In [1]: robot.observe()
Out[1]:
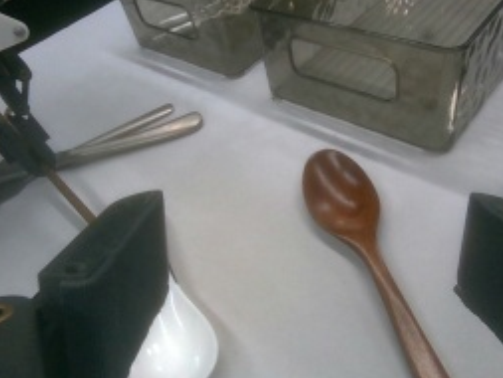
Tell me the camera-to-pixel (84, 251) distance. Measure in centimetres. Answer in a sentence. Along the camera's viewing axis, pixel (84, 251) is 7.1 cm out.
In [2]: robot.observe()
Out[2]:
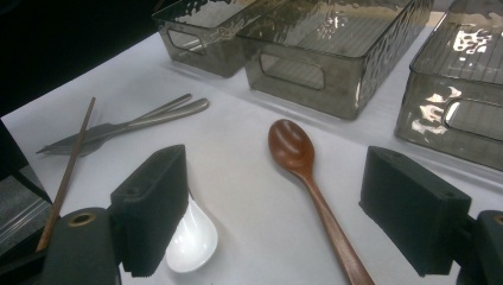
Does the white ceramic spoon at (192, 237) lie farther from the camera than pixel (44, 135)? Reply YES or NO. NO
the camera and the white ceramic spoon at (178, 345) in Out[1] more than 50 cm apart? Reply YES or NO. NO
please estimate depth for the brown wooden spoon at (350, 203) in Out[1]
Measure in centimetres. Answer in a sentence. The distance between the lens and the brown wooden spoon at (350, 203) in Out[1] is 24.0 cm.
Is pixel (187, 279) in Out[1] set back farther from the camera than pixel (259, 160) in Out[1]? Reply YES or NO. NO
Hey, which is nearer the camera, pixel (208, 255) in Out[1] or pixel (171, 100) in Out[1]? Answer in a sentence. Depth-wise, of pixel (208, 255) in Out[1] and pixel (171, 100) in Out[1], the nearer is pixel (208, 255) in Out[1].
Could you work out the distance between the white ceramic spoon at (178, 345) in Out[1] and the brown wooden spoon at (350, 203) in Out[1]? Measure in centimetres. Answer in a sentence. The segment joining the white ceramic spoon at (178, 345) in Out[1] and the brown wooden spoon at (350, 203) in Out[1] has a length of 11.8 cm.
